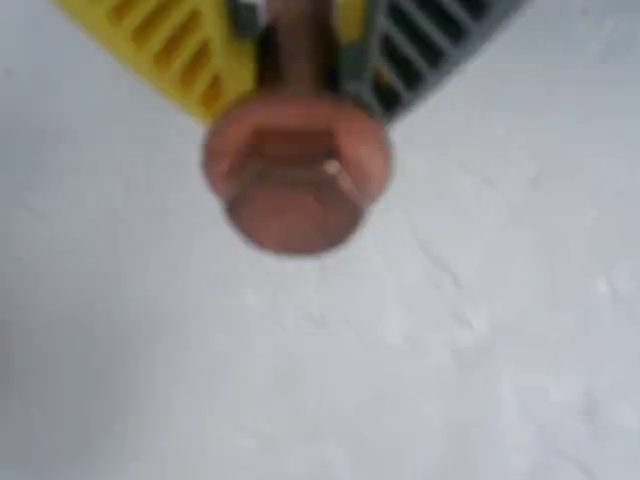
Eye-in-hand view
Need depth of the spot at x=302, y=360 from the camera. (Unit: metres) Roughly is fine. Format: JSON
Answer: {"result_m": 0.20}
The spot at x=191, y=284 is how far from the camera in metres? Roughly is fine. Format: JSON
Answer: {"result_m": 0.18}
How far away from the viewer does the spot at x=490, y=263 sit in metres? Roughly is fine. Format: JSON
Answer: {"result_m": 0.18}
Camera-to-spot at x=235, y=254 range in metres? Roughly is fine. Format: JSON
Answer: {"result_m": 0.18}
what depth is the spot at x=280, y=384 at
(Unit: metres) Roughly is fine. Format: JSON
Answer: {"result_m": 0.21}
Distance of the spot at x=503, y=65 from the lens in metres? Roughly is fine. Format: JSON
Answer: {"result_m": 0.15}
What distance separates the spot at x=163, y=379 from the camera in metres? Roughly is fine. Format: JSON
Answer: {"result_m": 0.20}
